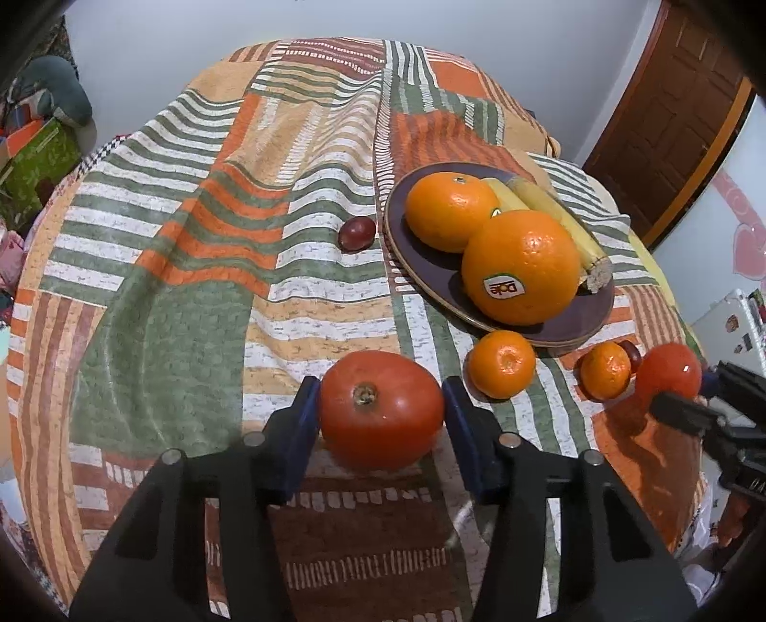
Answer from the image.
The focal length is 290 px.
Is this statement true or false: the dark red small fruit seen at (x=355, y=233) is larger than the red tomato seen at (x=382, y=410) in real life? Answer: False.
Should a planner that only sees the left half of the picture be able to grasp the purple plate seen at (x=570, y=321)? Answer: No.
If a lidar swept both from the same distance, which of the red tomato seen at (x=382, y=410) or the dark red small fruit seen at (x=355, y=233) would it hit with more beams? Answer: The red tomato.
